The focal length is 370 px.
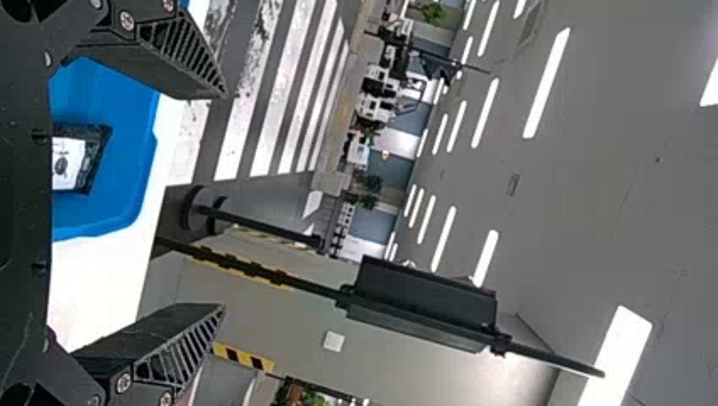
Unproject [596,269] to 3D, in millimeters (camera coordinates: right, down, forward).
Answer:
(1608, 463, 2461)

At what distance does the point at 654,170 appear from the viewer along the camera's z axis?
7.315 feet

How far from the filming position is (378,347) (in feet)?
8.352

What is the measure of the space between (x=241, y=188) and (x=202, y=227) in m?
0.637

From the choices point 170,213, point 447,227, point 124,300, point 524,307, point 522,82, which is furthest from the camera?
point 447,227

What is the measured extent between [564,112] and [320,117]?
3.523 m

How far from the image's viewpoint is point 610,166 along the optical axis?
2.663m

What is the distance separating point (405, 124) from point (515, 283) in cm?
969.8

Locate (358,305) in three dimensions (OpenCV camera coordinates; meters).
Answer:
(-0.006, 0.491, 1.732)

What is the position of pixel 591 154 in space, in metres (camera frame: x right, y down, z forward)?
(1.884, -0.381, 2.949)

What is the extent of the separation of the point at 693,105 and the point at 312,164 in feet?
16.637

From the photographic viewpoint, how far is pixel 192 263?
2.550m

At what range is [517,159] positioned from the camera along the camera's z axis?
14.893 feet

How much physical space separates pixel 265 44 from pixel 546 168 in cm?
289.1

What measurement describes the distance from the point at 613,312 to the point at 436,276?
1.217 m

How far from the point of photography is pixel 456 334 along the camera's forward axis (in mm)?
1733

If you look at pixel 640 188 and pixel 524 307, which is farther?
pixel 524 307

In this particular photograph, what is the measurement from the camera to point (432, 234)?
7.918 metres

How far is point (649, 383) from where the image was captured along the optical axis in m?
1.787

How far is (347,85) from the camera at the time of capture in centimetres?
717.1

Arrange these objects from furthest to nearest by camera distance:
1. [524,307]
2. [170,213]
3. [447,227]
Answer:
[447,227] > [524,307] > [170,213]

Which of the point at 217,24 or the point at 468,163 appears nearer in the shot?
the point at 217,24

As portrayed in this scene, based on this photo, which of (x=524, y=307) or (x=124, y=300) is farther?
(x=524, y=307)
